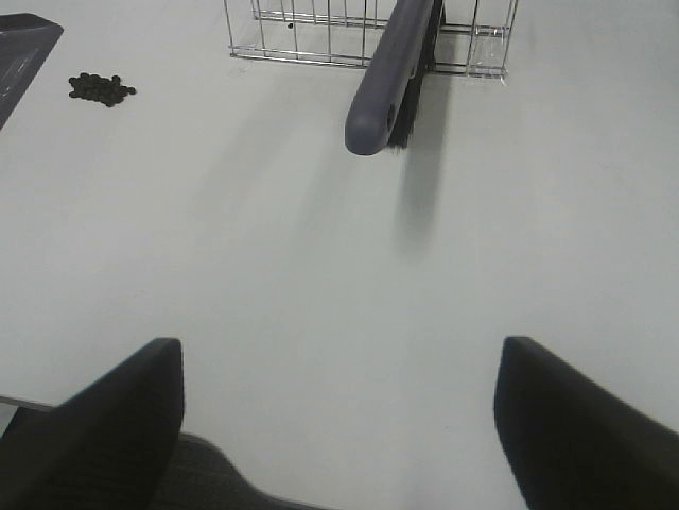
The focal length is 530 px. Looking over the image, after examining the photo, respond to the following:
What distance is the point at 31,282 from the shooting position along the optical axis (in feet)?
1.33

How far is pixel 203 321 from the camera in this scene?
0.38 metres

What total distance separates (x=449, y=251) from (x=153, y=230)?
0.24 metres

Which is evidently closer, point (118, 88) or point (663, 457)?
point (663, 457)

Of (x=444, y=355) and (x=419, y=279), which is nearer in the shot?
(x=444, y=355)

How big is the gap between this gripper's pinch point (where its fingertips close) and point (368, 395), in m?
0.24

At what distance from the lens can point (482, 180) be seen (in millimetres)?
459

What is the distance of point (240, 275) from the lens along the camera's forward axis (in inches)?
15.90

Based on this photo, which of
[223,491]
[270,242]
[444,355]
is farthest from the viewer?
[270,242]

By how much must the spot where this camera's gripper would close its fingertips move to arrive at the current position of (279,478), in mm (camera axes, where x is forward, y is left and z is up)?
(195, 36, -111)

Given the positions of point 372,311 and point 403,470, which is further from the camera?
point 372,311

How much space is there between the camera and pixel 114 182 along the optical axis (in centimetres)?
46.8

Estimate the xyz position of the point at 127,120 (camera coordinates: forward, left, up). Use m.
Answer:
(0.519, 0.206, 0.112)

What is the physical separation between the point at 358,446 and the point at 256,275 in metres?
0.15

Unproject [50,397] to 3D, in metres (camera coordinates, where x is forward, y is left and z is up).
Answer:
(0.350, 0.189, -0.105)

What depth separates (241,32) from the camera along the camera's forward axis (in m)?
0.61

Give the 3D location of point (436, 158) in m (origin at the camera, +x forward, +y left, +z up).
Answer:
(0.477, -0.087, 0.070)

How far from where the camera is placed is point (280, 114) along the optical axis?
0.52m

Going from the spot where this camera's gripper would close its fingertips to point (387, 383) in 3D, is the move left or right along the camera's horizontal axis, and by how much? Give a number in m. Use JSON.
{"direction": "right", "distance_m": 0.031}

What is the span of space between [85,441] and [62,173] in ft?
1.51

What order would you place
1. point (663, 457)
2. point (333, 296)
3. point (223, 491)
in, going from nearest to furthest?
1. point (663, 457)
2. point (223, 491)
3. point (333, 296)

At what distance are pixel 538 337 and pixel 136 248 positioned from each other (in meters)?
0.31

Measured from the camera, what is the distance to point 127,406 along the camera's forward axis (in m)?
0.09

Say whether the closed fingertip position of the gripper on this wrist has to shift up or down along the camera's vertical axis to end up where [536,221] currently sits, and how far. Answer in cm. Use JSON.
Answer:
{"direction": "up", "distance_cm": 4.3}

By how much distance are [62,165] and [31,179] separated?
28mm

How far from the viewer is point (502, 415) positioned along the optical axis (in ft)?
0.36

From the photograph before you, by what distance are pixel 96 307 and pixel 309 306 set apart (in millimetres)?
156
